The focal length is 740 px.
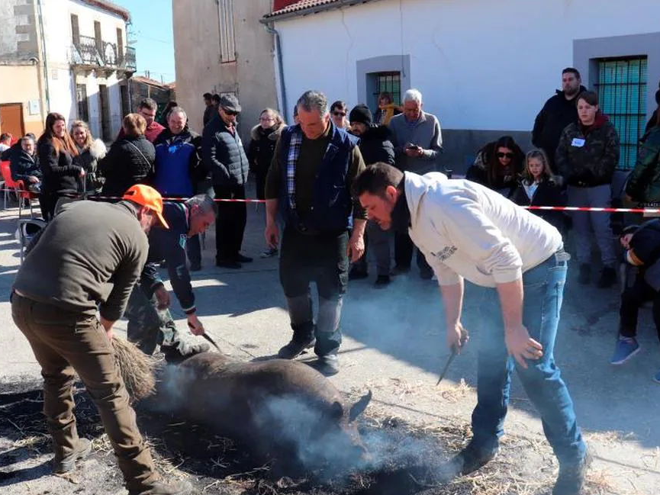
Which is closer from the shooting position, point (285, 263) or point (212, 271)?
point (285, 263)

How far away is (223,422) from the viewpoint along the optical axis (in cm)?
440

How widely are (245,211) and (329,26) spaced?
21.3 feet

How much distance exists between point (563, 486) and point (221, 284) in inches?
202

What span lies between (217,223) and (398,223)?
18.9ft

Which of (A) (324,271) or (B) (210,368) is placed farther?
(A) (324,271)

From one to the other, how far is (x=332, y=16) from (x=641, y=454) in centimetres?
1138

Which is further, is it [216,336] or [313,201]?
[216,336]

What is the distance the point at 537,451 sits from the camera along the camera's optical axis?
4.12m

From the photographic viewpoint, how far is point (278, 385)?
4167 millimetres

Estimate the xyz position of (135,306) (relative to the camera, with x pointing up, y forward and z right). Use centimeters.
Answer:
(-43, 538, -143)

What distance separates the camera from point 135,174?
25.5 ft

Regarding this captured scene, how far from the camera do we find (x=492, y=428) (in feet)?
12.7

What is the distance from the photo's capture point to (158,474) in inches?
148

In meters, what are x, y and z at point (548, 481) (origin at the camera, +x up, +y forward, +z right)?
(-1.20, 3.80, 1.12)

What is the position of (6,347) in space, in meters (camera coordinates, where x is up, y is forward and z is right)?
(-0.84, 6.12, -2.72)

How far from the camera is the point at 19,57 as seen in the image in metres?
34.6

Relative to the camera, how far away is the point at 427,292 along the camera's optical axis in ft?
24.7

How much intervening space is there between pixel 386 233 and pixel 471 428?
389 cm

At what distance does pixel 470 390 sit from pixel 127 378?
7.43ft

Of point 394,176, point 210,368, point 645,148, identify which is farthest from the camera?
point 645,148

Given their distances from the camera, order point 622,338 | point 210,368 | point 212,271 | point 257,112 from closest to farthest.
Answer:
point 210,368 → point 622,338 → point 212,271 → point 257,112

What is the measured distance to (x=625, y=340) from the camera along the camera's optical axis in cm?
544
